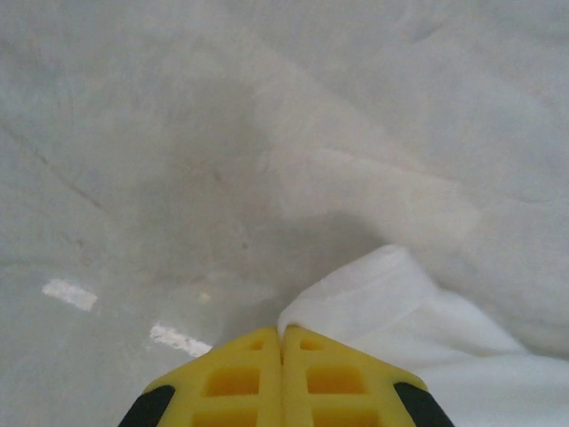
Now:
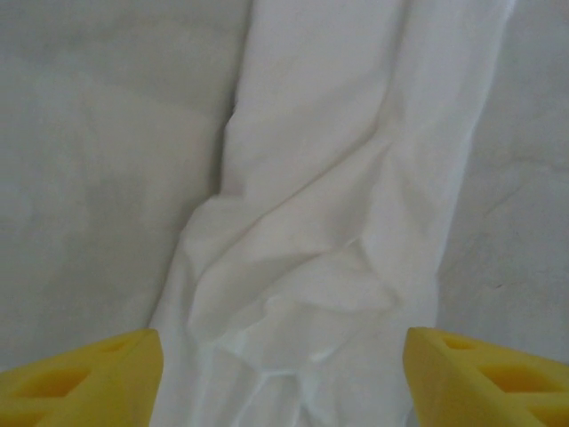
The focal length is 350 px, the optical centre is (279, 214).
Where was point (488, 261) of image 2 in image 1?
out of view
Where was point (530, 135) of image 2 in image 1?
out of view
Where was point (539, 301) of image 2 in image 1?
out of view
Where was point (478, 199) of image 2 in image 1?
out of view
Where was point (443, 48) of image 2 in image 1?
out of view
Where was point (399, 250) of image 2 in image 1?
out of view
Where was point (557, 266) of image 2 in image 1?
out of view
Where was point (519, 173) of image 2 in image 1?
out of view
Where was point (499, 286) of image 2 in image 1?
out of view
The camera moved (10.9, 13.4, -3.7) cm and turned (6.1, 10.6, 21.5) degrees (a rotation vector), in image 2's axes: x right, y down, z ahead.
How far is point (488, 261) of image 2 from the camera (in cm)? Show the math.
Match in image 1: out of view, so can't triangulate
Depth by eye ≈ 31.8 cm
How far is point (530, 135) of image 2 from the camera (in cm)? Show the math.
Match in image 1: out of view, so can't triangulate
Depth by eye ≈ 33.7 cm
